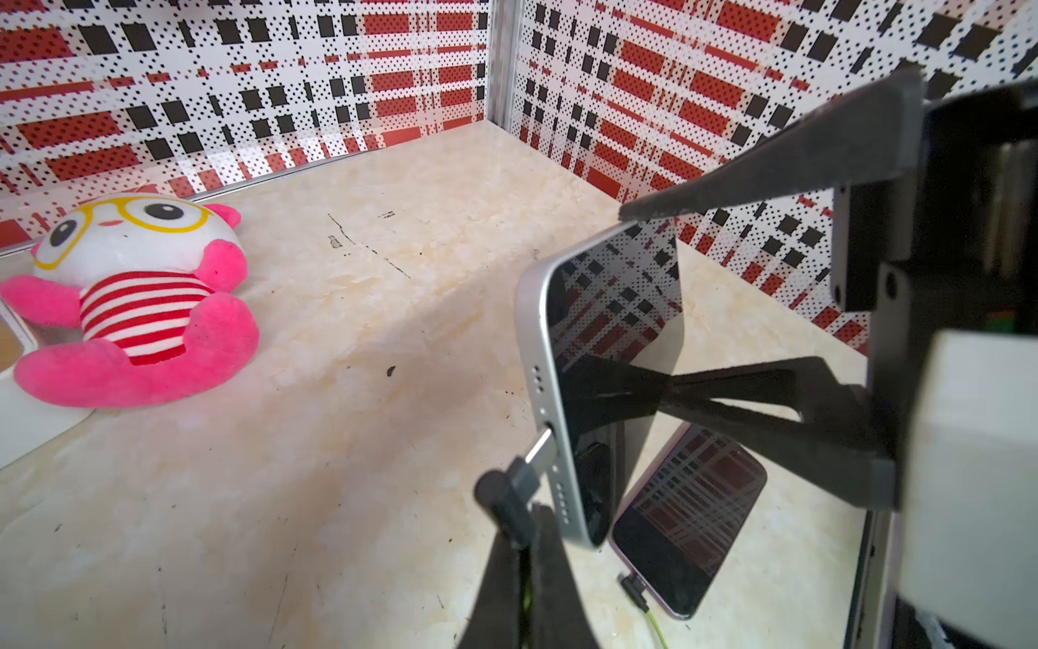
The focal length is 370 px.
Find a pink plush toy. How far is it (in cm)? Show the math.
Pixel: (142, 266)
Opposite edges: (111, 197), (143, 405)
Apparent size = sqrt((143 - 111)^2 + (405 - 197)^2) = 210 px
Physical size: about 15.8 cm
Depth = focal length * physical size / apparent size = 370 * 15.8 / 210 = 27.8 cm
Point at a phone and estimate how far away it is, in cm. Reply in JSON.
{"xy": [683, 517], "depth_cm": 28.6}
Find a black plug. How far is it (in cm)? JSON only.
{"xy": [632, 584], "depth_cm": 25.2}
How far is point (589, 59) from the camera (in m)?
0.574
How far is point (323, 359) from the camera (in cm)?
32.7
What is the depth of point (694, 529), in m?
0.281
